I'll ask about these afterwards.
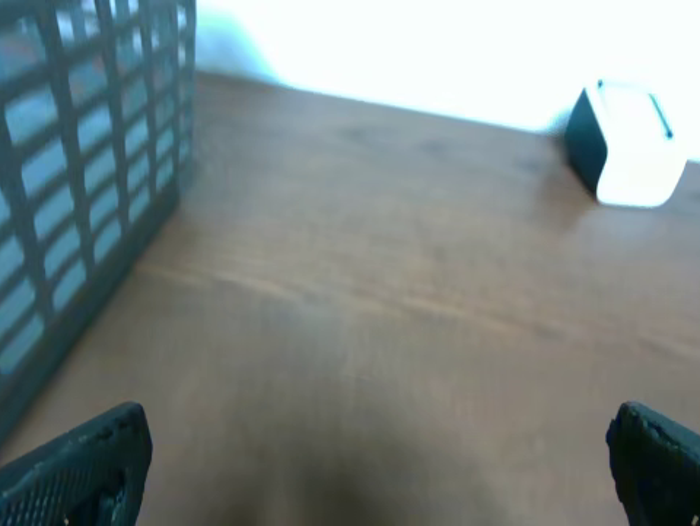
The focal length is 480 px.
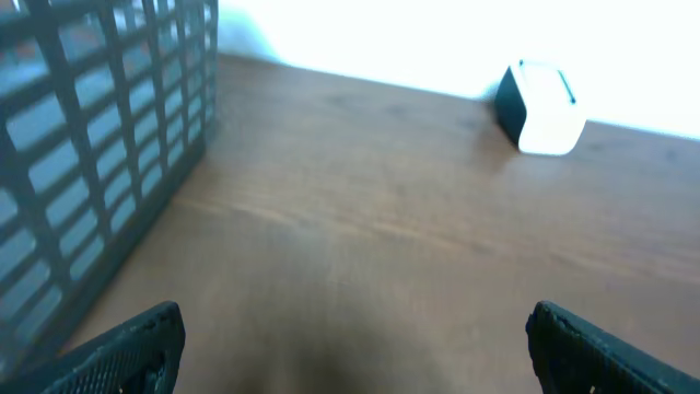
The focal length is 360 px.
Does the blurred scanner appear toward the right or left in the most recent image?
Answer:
Right
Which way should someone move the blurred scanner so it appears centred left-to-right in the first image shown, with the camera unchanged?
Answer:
Left
